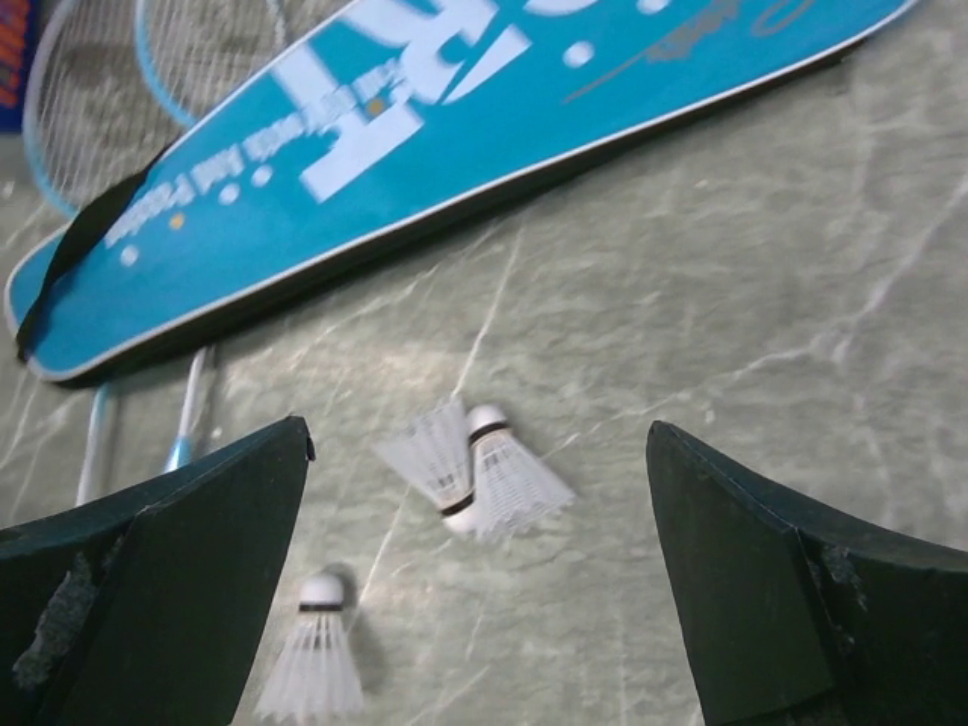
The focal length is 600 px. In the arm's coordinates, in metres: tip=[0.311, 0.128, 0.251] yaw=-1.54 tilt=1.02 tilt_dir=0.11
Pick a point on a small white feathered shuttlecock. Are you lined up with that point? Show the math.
Small white feathered shuttlecock: pixel (310, 687)
Going straight down, the gripper lands at: (536, 439)
Gap right in the image ≈ -0.125 m
Gap up in the image ≈ -0.140 m
Image right, in the arm's axes = (cos(yaw), sin(yaw)) = (cos(-1.54), sin(-1.54)) = (0.031, -1.000)
Image up, in the arm's axes = (-sin(yaw), cos(yaw)) = (1.000, 0.031)
Move = gap right · image right + gap up · image up = -0.125 · (0.031, -1.000) + (-0.140) · (1.000, 0.031) = (-0.144, 0.121) m
New position = tip + move = (0.311, 0.128) + (-0.144, 0.121) = (0.167, 0.249) m
Distance to move = √((-0.144)² + 0.121²) = 0.188 m
Lined up (within 0.02 m)? 0.188 ≥ 0.02, so no
